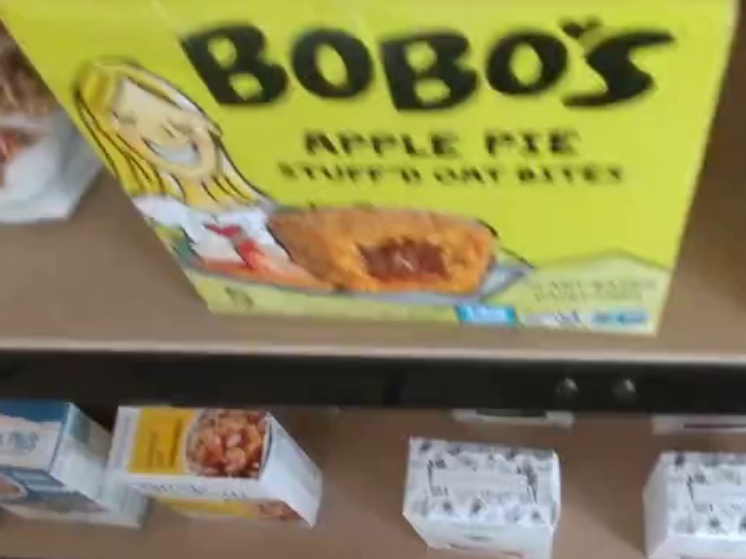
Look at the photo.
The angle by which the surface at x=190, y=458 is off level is 2°.
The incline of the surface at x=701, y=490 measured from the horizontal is 3°.
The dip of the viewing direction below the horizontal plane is 65°.
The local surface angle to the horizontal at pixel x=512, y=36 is 82°.
